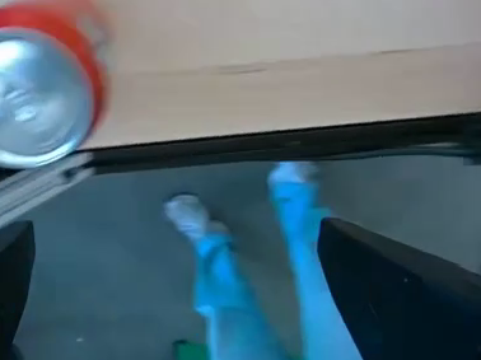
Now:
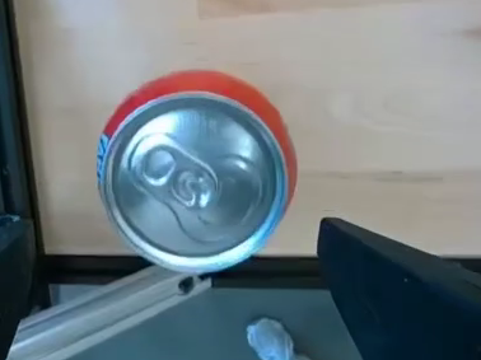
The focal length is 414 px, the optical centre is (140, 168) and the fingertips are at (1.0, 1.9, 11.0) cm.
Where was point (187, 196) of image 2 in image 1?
[17, 111]
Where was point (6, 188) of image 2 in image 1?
out of view
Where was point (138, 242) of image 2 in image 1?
out of view
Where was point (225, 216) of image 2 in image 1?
[51, 124]
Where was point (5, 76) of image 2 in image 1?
out of view
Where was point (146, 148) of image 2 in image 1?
out of view
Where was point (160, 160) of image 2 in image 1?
out of view
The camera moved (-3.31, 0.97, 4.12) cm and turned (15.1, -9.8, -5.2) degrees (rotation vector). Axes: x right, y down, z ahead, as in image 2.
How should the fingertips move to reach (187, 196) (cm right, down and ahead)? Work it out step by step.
In image 1: (17, 111)
Lens distortion: small
With the camera's turn undone = (17, 111) rotated by (-15.1, 9.8, 5.2) degrees = (92, 214)
Parallax in x = 92 - 187 = -95 px
Pixels from centre = 92 - 140 = -48 px
Depth = (focal length * move right - pixels from centre * move ahead) / parallax = (414 * (-3.31) - (-48) * 4.12) / (-95) = (-1370.34 - (-197.76)) / (-95) = -1172.58 / (-95) = 12.3 cm
Right of the camera = (x - centre x) * depth / focal length = (187 - 140) * 12.3 / 414 = 1.4 cm
Down from the camera = (y - centre y) * depth / focal length = (196 - 168) * 12.3 / 414 = 0.8 cm
Offset = (right, down, depth) - fingertips = (1.4, 0.8, 12.3) - (1.0, 1.9, 11.0) = (0.4, -1.1, 1.3) cm
Between the fingers? no
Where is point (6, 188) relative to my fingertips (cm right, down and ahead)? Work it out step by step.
In image 1: out of view, so can't triangulate
Depth ~ 25.0 cm
Right of the camera = (x - centre x) * depth / focal length = (6 - 140) * 25.0 / 414 = -8.1 cm
Down from the camera = (y - centre y) * depth / focal length = (188 - 168) * 25.0 / 414 = 1.2 cm
Offset = (right, down, depth) - fingertips = (-8.1, 1.2, 25.0) - (1.0, 1.9, 11.0) = (-9.1, -0.7, 14.0) cm
Between the fingers? no
